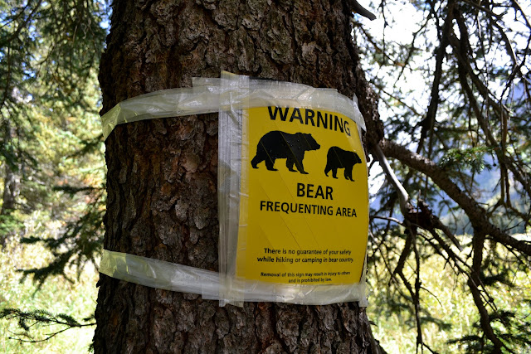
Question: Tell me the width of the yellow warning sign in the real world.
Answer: 201mm

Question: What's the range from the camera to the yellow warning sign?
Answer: 967mm

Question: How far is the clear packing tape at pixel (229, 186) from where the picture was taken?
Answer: 946mm

